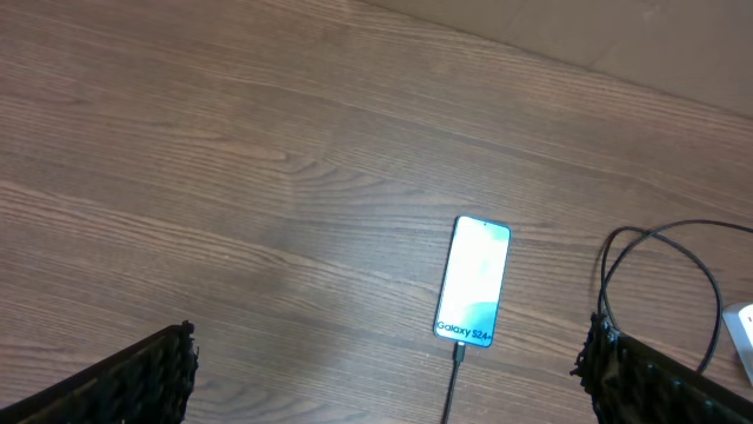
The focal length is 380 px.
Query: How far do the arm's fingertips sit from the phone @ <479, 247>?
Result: 0.424 meters
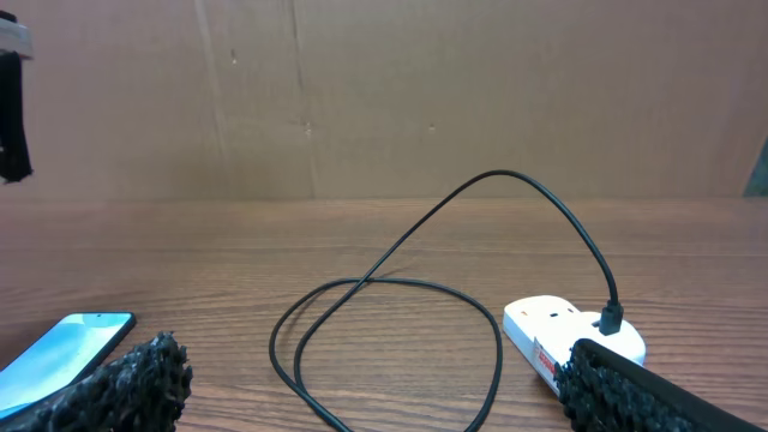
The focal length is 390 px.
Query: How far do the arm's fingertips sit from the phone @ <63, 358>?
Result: 0.379 meters
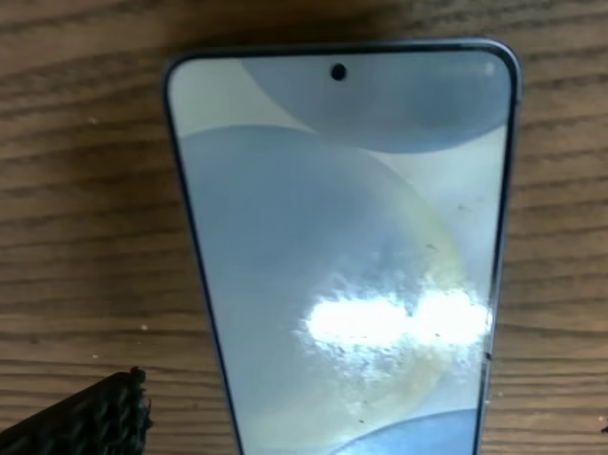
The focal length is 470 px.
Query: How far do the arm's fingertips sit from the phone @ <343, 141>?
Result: 0.055 meters
